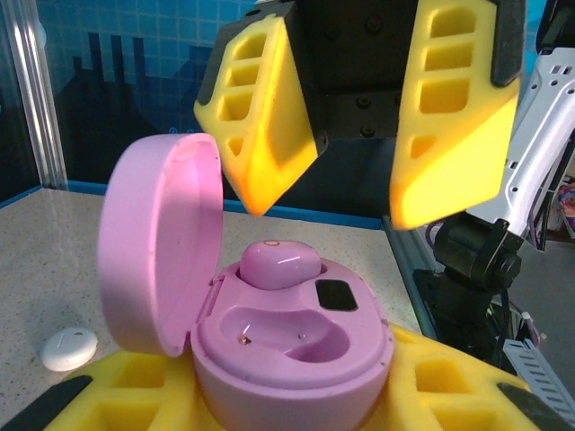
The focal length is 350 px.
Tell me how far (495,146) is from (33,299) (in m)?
0.508

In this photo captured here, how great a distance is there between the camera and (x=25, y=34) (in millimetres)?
639

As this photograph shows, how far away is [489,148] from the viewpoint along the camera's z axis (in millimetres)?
80

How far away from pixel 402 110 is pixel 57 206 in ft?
2.381

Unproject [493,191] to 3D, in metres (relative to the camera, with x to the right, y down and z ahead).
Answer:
(0.054, -0.006, 0.091)

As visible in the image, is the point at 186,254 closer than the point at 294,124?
Yes

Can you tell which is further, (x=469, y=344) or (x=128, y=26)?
(x=128, y=26)

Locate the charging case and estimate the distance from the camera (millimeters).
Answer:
(287, 359), 56 millimeters

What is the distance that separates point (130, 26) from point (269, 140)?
0.689m

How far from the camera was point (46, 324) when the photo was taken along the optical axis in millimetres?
389

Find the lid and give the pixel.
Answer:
(157, 241)

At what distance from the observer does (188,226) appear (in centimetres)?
8.5

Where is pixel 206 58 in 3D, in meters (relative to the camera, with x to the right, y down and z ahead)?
(-0.153, -0.294, 0.654)

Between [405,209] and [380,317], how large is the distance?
2.5 cm

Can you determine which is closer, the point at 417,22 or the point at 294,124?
the point at 417,22

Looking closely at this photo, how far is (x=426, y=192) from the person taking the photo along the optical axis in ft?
0.259

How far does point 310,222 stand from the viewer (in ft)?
2.394

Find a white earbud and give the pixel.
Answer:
(70, 348)

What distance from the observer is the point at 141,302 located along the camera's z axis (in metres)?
0.049

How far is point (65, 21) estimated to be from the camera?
64.4cm
